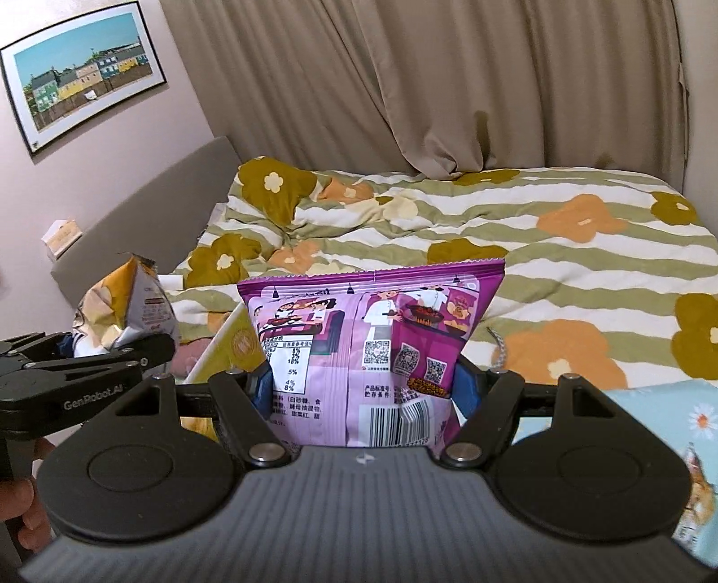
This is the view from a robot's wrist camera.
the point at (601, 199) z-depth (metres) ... 0.821
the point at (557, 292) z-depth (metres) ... 0.679
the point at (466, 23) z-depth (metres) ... 0.781
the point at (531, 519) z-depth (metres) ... 0.038
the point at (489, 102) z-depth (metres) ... 0.936
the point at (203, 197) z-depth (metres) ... 1.331
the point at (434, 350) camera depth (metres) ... 0.113
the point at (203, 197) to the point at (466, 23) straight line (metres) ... 1.255
